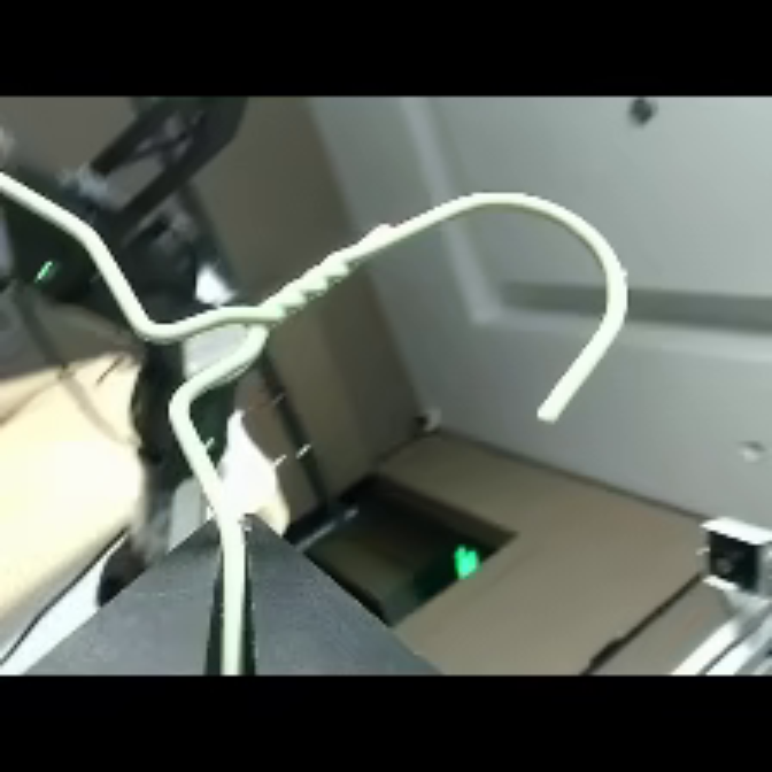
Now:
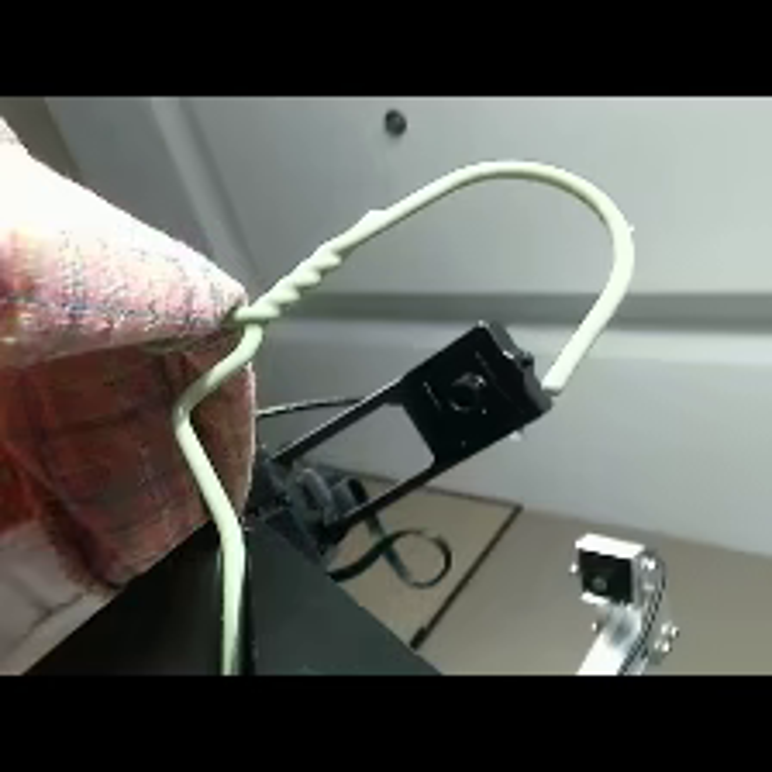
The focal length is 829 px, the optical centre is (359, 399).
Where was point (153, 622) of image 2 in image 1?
on the gripper
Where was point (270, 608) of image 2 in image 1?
on the gripper
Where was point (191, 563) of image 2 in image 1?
on the gripper
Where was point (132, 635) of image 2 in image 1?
on the gripper
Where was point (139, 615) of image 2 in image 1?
on the gripper
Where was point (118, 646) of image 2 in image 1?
on the gripper
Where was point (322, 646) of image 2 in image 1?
on the gripper
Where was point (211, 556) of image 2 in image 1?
on the gripper
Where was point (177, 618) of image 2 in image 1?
on the gripper
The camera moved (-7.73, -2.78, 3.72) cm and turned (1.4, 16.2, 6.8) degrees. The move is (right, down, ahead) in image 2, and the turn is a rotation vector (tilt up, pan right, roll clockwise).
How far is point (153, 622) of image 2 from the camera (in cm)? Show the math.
Match in image 1: it moves with the camera, so can't triangulate
Estimated depth ≈ 11.2 cm
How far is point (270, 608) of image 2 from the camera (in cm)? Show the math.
Match in image 1: it moves with the camera, so can't triangulate
Estimated depth ≈ 11.9 cm
